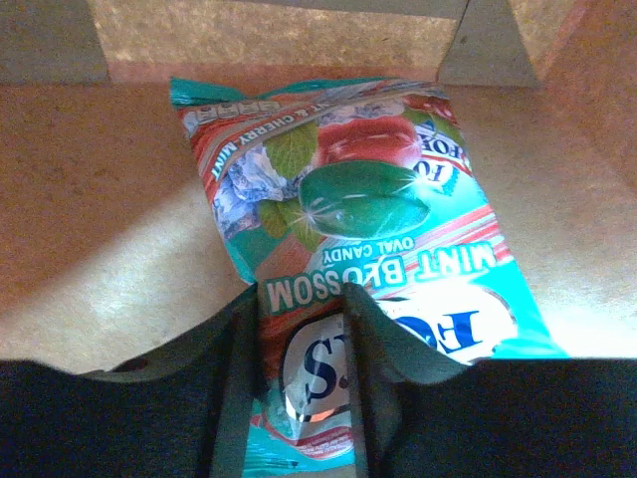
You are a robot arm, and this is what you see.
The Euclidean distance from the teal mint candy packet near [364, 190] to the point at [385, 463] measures 9.1 centimetres.
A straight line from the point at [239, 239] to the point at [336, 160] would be 4.6 centimetres long.
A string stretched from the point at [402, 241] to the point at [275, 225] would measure 4.5 centimetres.
